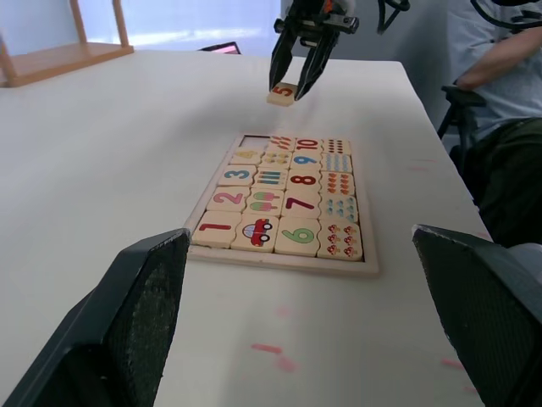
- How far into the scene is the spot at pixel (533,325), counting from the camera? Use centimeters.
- 5.7 cm
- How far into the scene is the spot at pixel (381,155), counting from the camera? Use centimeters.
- 33.5 cm
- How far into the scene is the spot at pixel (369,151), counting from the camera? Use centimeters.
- 34.2 cm
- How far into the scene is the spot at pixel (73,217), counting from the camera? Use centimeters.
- 24.4 cm
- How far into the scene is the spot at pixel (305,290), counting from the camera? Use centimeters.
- 19.0 cm
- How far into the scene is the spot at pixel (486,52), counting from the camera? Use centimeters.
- 100.7 cm
